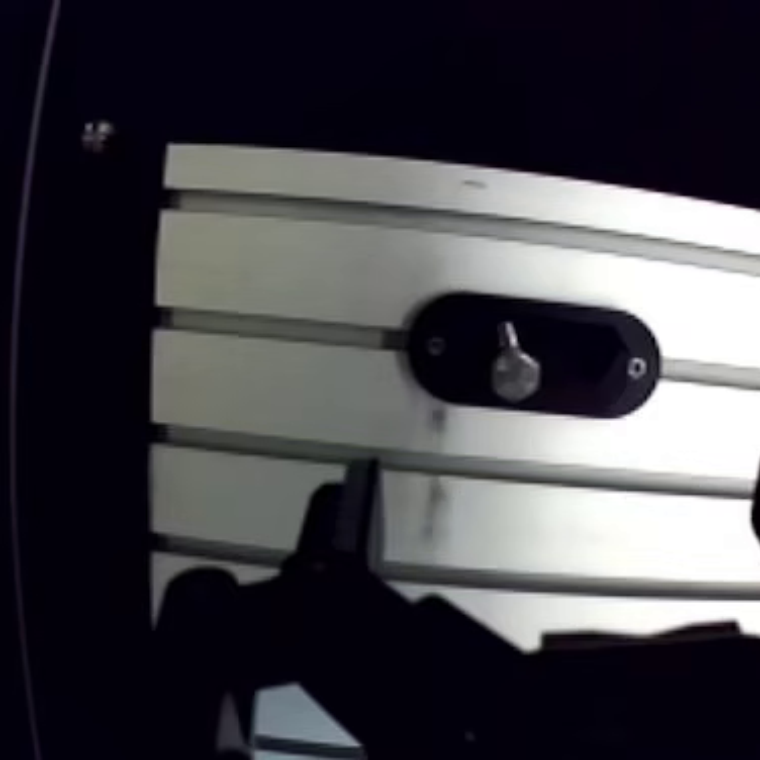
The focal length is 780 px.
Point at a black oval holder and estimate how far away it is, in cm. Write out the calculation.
Pixel: (585, 364)
Edges: (402, 342), (661, 369)
Apparent size = √((661 − 402)² + (369 − 342)²) = 260 px
Real size ≈ 10.6 cm
Distance = focal length × real size ÷ apparent size = 780 × 10.6 ÷ 260 = 31.8 cm
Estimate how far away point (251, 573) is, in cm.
32.9
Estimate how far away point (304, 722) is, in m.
0.340
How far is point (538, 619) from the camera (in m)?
0.335
